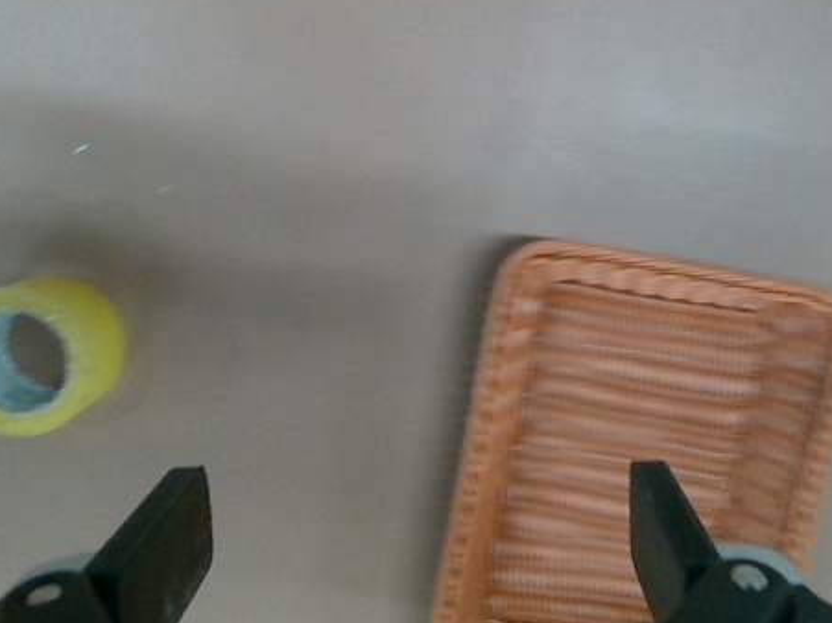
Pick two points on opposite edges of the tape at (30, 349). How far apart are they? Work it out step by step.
Physical size ≈ 10.7 cm
Opposite edges: (12, 283), (53, 429)
Size in pixels = √((53 − 12)² + (429 − 283)²) = 152 px
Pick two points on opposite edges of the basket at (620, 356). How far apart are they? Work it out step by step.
Physical size ≈ 24.5 cm
Opposite edges: (464, 441), (820, 505)
Size in pixels = √((820 − 464)² + (505 − 441)²) = 362 px
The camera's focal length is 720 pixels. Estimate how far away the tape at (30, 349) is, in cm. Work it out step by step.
Distance = focal length × physical size ÷ size in pixels = 720 × 10.7 ÷ 152 = 50.7 cm
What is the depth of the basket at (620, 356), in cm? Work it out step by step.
Distance = focal length × physical size ÷ size in pixels = 720 × 24.5 ÷ 362 = 48.7 cm
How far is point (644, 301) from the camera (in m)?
0.525
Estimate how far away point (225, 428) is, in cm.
54.4
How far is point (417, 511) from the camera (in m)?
0.545
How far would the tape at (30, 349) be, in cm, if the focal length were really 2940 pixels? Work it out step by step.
Distance = focal length × physical size ÷ size in pixels = 2940 × 10.7 ÷ 152 = 207.0 cm
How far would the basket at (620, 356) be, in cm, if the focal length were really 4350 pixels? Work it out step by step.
Distance = focal length × physical size ÷ size in pixels = 4350 × 24.5 ÷ 362 = 294.4 cm
